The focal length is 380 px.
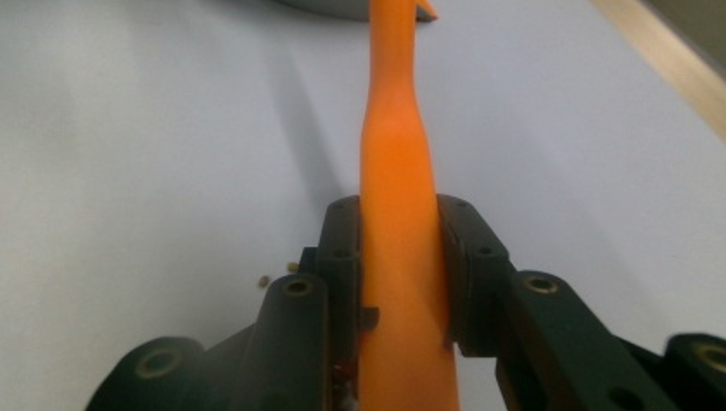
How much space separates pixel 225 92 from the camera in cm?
20.4

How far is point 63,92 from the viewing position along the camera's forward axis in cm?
18.8

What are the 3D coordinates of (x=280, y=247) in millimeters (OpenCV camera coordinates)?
(-36, 19, 164)

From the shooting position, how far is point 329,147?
19.6 cm

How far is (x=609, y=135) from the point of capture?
9.18 inches

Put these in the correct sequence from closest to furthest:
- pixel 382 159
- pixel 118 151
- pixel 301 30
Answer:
pixel 382 159 → pixel 118 151 → pixel 301 30

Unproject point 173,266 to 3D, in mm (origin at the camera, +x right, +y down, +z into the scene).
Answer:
(-77, 25, 153)

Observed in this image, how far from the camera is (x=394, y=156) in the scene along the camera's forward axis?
96mm

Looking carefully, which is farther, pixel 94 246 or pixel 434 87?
pixel 434 87

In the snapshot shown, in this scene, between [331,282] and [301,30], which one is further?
[301,30]

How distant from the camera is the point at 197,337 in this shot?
5.57 inches

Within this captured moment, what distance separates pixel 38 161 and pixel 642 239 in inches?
11.69

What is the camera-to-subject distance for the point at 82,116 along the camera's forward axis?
183mm

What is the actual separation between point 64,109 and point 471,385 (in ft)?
0.741

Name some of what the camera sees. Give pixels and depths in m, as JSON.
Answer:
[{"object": "brush", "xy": [398, 258], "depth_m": 0.088}]

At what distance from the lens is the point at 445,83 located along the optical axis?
235mm

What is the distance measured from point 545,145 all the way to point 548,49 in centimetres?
9.7

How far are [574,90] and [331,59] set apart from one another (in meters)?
0.164
